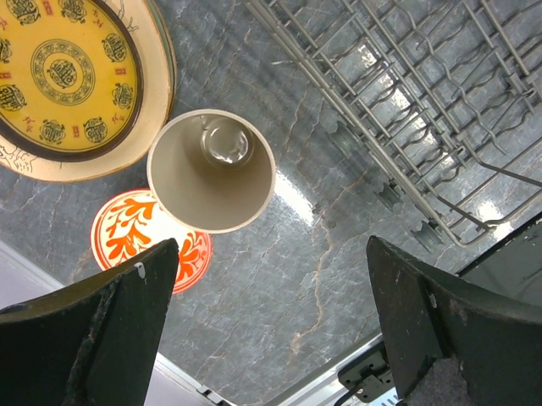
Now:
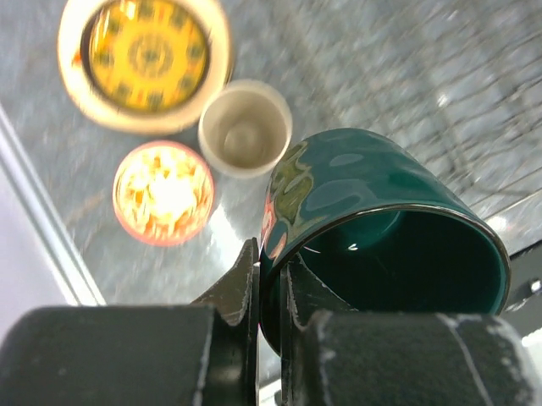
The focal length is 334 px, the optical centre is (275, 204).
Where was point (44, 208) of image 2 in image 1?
[42, 273]
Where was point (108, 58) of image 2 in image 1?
[14, 94]
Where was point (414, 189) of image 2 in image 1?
moved
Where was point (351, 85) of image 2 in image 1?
[344, 11]
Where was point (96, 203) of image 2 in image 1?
[90, 255]
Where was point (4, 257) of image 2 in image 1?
hidden
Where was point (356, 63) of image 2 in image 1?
out of view
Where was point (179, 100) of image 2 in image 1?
[123, 121]
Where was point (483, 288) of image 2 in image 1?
moved
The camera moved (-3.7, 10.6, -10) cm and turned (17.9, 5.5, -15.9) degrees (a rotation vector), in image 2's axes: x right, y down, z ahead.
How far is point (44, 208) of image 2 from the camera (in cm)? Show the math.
Same point in image 1: (42, 273)
Lens distortion: small
With the camera's turn undone = (42, 273) rotated by (-17.9, -5.5, 15.9) degrees = (-63, 315)
Disparity in x = -63 - 44 = -107 px
Pixels from centre = -63 - 275 = -338 px
Depth = (focal length * move right - pixels from centre * move ahead) / disparity = (334 * (-3.7) - (-338) * (-10)) / (-107) = (-1235.8 - 3380) / (-107) = -4615.8 / (-107) = 43.1 cm
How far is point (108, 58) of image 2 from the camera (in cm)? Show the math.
Same point in image 1: (14, 94)
Lens distortion: small
With the camera's turn undone = (14, 94) rotated by (-17.9, -5.5, 15.9) degrees = (11, 127)
Disparity in x = 11 - 108 = -97 px
Pixels from centre = 11 - 275 = -264 px
Depth = (focal length * move right - pixels from centre * move ahead) / disparity = (334 * (-3.7) - (-264) * (-10)) / (-97) = (-1235.8 - 2640) / (-97) = -3875.8 / (-97) = 40.0 cm
